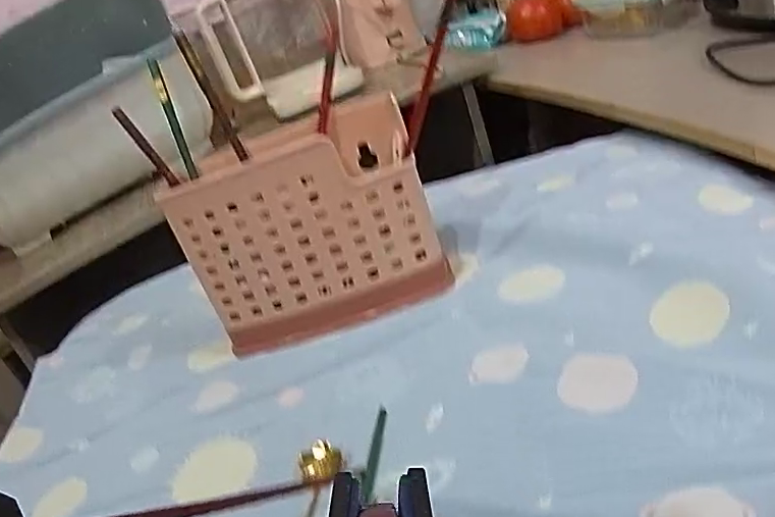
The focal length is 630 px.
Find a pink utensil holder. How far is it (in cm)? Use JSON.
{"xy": [301, 244], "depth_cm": 45.0}
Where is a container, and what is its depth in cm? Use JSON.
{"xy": [69, 156], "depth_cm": 75.8}
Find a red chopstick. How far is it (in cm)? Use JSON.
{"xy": [420, 110], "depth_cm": 41.3}
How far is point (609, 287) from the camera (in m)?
0.407
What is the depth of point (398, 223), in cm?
44.9
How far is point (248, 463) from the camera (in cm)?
38.8
